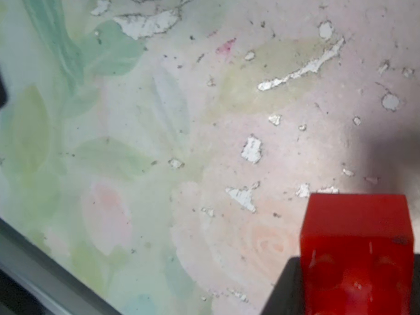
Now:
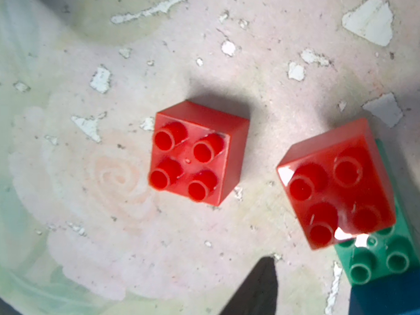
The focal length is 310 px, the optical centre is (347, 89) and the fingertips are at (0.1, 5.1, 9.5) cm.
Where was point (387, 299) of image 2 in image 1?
out of view
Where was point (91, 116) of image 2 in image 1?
[245, 187]
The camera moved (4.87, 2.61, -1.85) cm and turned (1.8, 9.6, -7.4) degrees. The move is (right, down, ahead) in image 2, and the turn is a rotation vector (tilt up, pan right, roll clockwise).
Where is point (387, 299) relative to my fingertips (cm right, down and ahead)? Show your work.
Match in image 1: out of view, so can't triangulate
Depth by eye ~ 11.9 cm
Right of the camera ~ 1.5 cm
Down from the camera ~ 7.5 cm
Offset = (right, down, depth) - fingertips = (1.5, 7.5, 11.9) - (0.1, 5.1, 9.5) = (1.4, 2.4, 2.4) cm
Between the fingers? no
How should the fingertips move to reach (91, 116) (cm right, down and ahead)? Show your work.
Match in image 1: (245, 187)
Lens distortion: small
Corrected for the turn = (245, 187) rotated by (-1.8, -9.6, 7.4) degrees = (168, 187)
Shift in x = 168 - 91 = 77 px
Pixels from centre = 168 - 347 = -179 px
Depth = (focal length * move right - pixels from centre * move ahead) / shift = (310 * 4.87 - (-179) * (-1.85)) / 77 = (1509.7 - 331.15) / 77 = 1178.55 / 77 = 15.3 cm
Right of the camera = (x - centre x) * depth / focal length = (91 - 347) * 15.3 / 310 = -12.6 cm
Down from the camera = (y - centre y) * depth / focal length = (116 - 89) * 15.3 / 310 = 1.3 cm
Offset = (right, down, depth) - fingertips = (-12.6, 1.3, 15.3) - (0.1, 5.1, 9.5) = (-12.7, -3.8, 5.8) cm
Between the fingers? no
